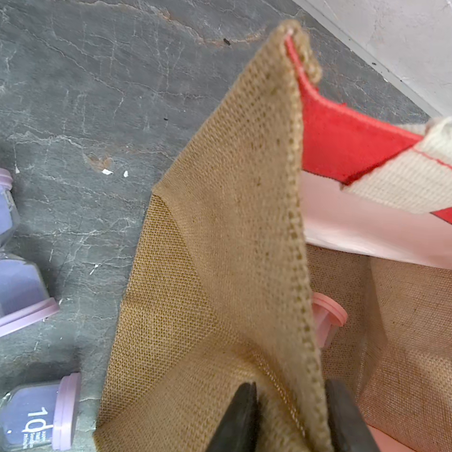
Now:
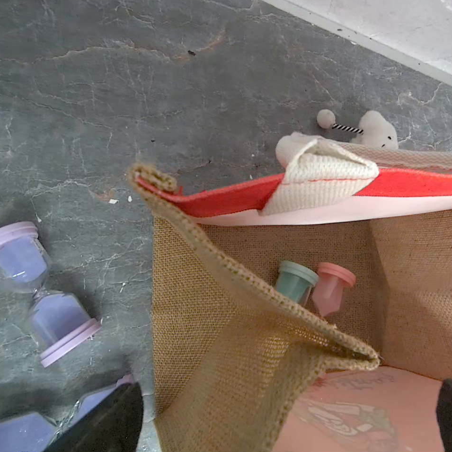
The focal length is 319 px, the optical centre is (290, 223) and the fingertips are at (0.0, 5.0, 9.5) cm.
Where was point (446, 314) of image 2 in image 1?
out of view
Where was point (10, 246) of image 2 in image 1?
out of view
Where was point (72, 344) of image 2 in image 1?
[20, 323]
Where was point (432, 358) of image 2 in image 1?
[419, 427]
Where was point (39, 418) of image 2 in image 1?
out of view
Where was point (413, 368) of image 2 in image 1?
[390, 432]
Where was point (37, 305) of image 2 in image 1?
out of view
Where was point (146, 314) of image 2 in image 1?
[113, 305]
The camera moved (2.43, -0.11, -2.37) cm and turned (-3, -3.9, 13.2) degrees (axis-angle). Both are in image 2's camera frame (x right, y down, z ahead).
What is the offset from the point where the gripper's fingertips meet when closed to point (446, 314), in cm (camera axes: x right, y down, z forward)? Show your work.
Match in image 1: out of view, so can't triangulate
Depth ~ 23.5 cm
Right of the camera ~ 11.5 cm
Down from the camera ~ 6.4 cm
From the fingertips = (right, down, depth) - fingertips = (11.5, 6.4, 23.5) - (0.0, 5.0, 9.5) = (11.5, 1.4, 14.0) cm
Is that point where the fingertips would close? no
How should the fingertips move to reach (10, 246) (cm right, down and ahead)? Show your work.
Match in image 1: out of view, so can't triangulate
Depth ~ 23.6 cm
Right of the camera ~ -20.9 cm
Down from the camera ~ 1.7 cm
From the fingertips = (right, down, depth) - fingertips = (-20.9, 1.7, 23.6) - (0.0, 5.0, 9.5) = (-20.9, -3.3, 14.1) cm
Is that point where the fingertips would close? no
